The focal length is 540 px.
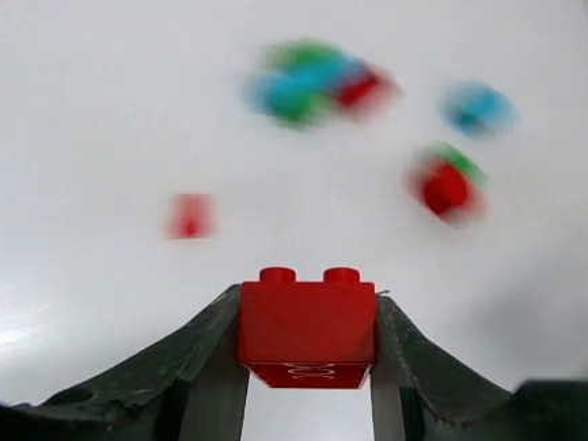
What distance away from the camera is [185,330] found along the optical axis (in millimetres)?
109

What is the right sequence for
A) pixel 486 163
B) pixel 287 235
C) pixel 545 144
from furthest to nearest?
pixel 545 144 > pixel 486 163 > pixel 287 235

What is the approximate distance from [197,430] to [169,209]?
0.34 metres

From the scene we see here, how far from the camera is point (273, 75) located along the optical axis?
0.46 metres

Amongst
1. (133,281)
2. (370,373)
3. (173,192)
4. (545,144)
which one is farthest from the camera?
(545,144)

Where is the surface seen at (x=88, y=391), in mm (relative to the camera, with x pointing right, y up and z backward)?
(-29, -25, -78)

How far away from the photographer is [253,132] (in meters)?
0.47

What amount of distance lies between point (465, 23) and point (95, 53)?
0.43 m

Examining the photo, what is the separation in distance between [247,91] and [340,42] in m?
0.12

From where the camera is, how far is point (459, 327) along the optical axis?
0.52m

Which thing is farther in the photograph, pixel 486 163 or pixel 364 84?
pixel 486 163

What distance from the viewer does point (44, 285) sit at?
364 mm

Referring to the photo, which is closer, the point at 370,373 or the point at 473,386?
the point at 473,386

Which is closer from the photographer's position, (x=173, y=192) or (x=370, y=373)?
(x=370, y=373)

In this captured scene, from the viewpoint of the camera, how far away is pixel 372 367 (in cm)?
12.2

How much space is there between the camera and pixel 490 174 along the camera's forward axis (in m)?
0.59

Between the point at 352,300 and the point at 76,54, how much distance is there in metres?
0.37

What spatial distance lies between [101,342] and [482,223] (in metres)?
0.40

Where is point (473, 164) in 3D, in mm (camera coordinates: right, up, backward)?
(199, 62, -582)

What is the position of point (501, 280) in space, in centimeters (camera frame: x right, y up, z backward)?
(22.4, -6.4, -55.8)

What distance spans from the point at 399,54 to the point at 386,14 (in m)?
0.05

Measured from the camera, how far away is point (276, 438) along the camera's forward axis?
406mm

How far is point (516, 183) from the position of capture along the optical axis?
1.996 feet
